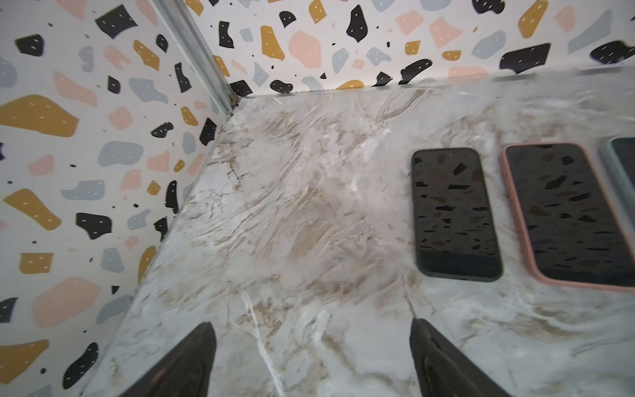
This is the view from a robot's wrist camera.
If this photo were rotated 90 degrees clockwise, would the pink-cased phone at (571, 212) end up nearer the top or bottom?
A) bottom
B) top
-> A
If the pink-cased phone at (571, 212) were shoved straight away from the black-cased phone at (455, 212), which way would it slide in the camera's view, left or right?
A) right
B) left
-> A
